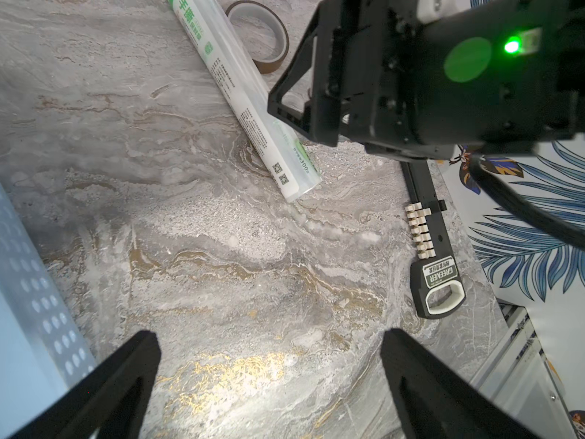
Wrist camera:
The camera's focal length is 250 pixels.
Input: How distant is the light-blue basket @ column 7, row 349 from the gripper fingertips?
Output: approximately 22.4 cm
